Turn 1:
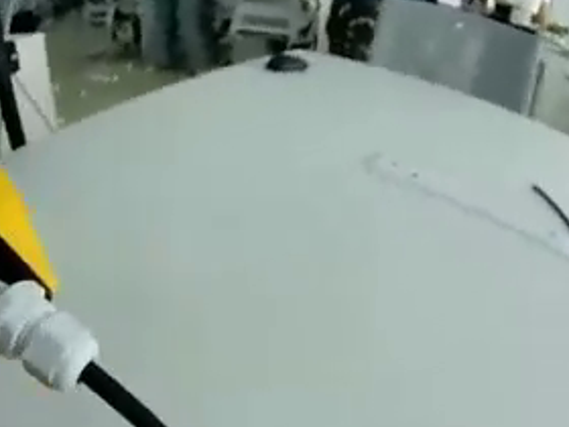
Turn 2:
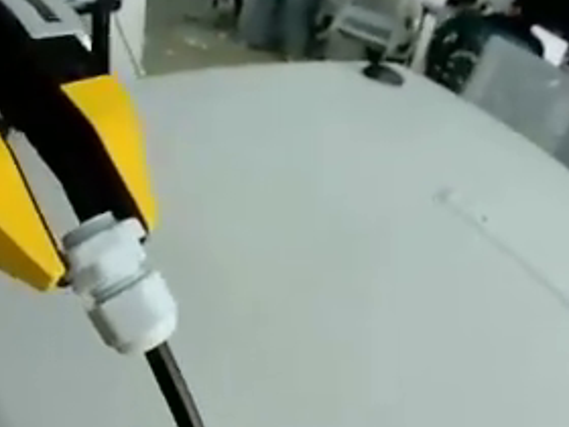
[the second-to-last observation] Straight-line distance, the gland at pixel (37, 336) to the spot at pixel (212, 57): 355.6 cm.
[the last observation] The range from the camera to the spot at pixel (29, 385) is 21.0 cm.
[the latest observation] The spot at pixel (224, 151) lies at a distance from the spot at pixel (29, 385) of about 33.9 cm.
